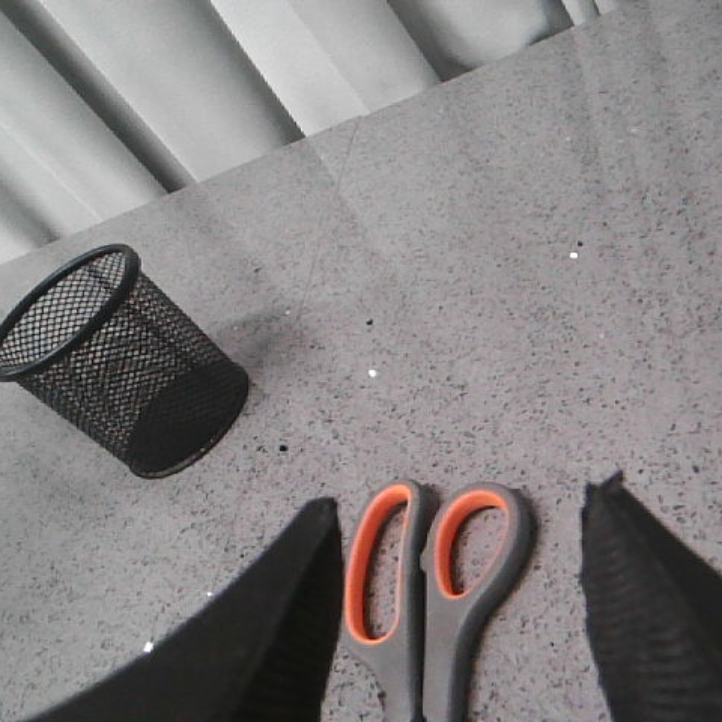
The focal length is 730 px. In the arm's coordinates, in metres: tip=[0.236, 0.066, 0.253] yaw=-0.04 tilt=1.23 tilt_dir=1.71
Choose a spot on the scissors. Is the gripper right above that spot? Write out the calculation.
Scissors: pixel (421, 661)
Spot straight below the gripper: below the picture
Error right in the picture ≈ -0.083 m
Error up in the picture ≈ 0.051 m
Picture right, in the arm's axes = (cos(yaw), sin(yaw)) = (cos(-0.04), sin(-0.04)) = (0.999, -0.040)
Picture up, in the arm's axes = (-sin(yaw), cos(yaw)) = (0.040, 0.999)
Move = error right * picture right + error up * picture up = -0.083 * (0.999, -0.040) + 0.051 * (0.040, 0.999) = (-0.081, 0.054) m
Goal = tip + move = (0.236, 0.066) + (-0.081, 0.054) = (0.155, 0.120) m
Length of the move = sqrt((-0.081)^2 + 0.054^2) = 0.097 m
Lined up (within 0.02 m)? 0.097 >= 0.02, so no
